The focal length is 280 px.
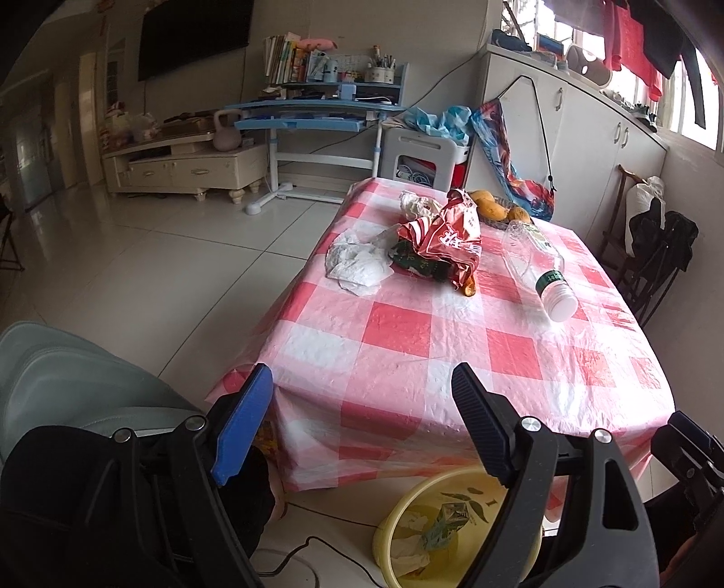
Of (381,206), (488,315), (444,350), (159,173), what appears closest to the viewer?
(444,350)

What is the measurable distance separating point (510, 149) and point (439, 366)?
127.0 centimetres

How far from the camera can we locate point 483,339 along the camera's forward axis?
0.240 m

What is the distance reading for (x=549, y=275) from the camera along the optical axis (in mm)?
265

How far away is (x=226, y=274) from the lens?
95.7cm

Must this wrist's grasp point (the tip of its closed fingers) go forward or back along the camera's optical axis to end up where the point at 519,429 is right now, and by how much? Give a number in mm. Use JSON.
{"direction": "back", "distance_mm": 62}

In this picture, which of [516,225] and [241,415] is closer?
[241,415]

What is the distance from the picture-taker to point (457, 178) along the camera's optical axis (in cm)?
120.0

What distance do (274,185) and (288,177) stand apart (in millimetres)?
183

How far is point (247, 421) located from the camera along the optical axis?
8.6cm

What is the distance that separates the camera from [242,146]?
1314mm

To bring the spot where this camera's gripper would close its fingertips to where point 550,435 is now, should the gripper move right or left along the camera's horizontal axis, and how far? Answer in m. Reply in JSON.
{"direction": "right", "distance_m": 0.057}

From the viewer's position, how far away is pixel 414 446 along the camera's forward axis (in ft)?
0.678

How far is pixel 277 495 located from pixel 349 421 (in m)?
0.294

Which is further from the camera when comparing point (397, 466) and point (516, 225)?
point (516, 225)

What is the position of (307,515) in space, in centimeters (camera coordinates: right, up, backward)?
(-10.3, -43.2, -40.9)

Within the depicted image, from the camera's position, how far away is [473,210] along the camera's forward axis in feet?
1.025

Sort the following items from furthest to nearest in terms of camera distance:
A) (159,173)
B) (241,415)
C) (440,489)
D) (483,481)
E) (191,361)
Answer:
(159,173)
(191,361)
(440,489)
(483,481)
(241,415)

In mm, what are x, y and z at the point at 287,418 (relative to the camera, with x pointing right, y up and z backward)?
(-61, -104, -211)

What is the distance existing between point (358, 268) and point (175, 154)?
5.826 ft

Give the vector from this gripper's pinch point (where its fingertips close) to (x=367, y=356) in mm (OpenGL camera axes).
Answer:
(6, -13, -82)

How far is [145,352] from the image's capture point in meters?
0.646

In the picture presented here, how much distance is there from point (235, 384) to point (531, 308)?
1.043ft

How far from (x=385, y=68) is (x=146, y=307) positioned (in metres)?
1.478

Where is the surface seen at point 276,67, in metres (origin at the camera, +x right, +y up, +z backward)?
(-0.438, 1.180, -1.049)

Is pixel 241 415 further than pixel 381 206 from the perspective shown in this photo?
No

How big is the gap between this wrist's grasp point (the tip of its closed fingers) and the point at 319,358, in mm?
82
